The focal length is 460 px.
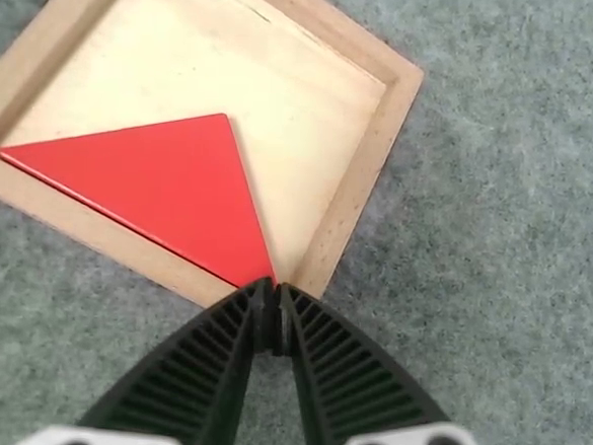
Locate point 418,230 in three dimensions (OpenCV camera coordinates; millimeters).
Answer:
(48, 3, 180)

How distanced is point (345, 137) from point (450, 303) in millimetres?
77

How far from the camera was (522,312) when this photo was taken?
18.8cm

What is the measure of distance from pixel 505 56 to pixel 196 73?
0.467 ft

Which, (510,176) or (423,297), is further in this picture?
(510,176)

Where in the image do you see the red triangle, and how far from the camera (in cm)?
(159,196), 14.8 cm

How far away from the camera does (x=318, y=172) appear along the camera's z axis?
0.172 metres

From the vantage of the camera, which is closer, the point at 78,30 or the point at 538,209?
the point at 78,30

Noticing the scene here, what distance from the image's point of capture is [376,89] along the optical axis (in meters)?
0.186

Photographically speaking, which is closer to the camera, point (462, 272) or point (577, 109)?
point (462, 272)

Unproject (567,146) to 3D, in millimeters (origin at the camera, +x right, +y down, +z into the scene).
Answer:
(127, -36, 212)

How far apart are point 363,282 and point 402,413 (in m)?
0.087

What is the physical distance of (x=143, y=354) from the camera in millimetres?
144

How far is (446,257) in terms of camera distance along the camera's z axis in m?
0.182

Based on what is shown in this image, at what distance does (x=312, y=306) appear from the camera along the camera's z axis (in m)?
0.122

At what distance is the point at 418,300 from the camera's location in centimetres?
17.5

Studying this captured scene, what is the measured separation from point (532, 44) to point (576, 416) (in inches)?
6.65

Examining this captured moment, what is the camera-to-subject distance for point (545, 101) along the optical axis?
0.698ft
